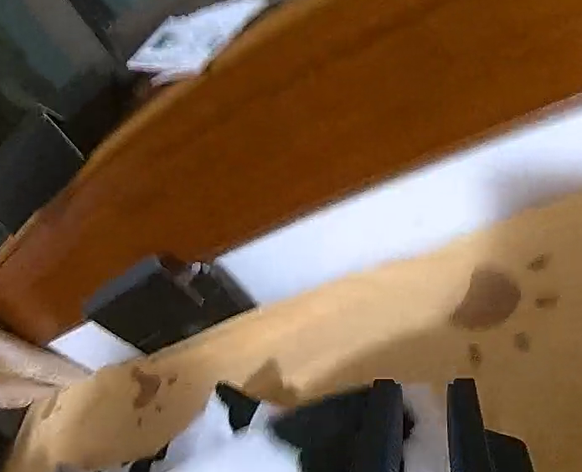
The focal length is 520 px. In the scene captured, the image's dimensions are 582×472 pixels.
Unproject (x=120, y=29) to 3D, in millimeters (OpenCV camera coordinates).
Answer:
(-151, -168, 393)

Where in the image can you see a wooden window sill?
(500, 23)

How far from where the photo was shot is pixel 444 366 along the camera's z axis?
0.241 meters

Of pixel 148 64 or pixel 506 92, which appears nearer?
pixel 506 92

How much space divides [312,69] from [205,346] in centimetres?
23.3

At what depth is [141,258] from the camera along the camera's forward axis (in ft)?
1.258

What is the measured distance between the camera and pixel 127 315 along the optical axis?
0.400 metres

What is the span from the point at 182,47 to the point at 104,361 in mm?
374

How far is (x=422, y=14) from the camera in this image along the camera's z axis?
0.707 feet

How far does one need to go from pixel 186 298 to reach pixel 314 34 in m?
0.225

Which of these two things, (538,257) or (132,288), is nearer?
(538,257)

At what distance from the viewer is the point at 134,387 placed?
1.412ft

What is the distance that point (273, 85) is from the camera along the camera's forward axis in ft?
0.859

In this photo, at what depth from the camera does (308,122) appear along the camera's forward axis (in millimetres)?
273

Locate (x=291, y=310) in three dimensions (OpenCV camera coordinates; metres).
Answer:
(-0.001, 0.052, 0.357)

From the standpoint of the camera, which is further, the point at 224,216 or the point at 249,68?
the point at 224,216

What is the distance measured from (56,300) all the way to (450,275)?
377mm

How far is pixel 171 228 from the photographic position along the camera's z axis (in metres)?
0.355
